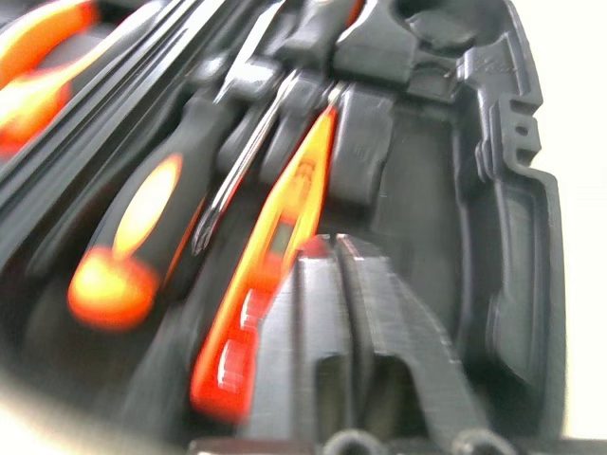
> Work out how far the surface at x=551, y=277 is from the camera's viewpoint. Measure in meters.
Roughly 0.096 m.
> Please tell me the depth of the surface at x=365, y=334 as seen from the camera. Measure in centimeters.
Depth: 6.1 cm.
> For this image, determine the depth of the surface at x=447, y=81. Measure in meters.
Depth: 0.165 m.
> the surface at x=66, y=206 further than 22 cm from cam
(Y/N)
N
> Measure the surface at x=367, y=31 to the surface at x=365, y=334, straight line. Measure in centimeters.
They're about 15.1 cm apart.
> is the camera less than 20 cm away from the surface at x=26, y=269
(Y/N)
Y
